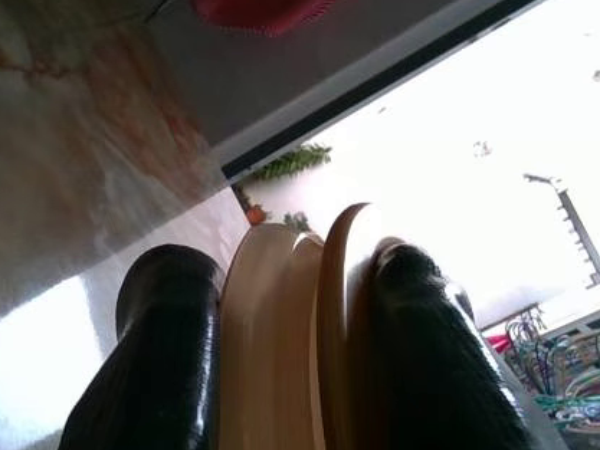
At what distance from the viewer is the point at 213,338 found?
7.9cm

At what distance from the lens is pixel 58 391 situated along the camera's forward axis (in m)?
0.236

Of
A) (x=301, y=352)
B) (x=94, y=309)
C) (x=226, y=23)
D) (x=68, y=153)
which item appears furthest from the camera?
(x=226, y=23)

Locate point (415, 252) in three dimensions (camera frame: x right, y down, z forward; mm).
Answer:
(18, 5, 95)

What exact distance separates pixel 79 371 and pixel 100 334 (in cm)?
3.2

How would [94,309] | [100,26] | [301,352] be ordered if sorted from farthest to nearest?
[100,26]
[94,309]
[301,352]

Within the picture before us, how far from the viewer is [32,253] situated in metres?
0.268

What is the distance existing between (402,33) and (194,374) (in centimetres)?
82.9

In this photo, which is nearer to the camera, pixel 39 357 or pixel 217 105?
pixel 39 357

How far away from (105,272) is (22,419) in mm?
124

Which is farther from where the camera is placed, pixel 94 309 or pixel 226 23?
pixel 226 23

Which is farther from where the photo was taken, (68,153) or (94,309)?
(68,153)

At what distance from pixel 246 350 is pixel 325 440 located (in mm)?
18

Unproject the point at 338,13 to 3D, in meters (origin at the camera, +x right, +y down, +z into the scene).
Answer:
(0.053, -0.295, 0.838)

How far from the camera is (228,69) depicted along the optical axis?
855 millimetres

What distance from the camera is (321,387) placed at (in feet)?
0.250

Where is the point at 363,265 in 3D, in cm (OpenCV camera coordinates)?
(1.0, 0.7, 9.4)

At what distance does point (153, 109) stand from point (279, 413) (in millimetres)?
525

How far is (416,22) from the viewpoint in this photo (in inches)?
32.64

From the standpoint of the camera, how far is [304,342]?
8.3 centimetres

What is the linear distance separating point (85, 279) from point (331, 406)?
0.839 ft

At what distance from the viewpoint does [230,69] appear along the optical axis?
855 millimetres

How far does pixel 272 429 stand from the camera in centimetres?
7.6
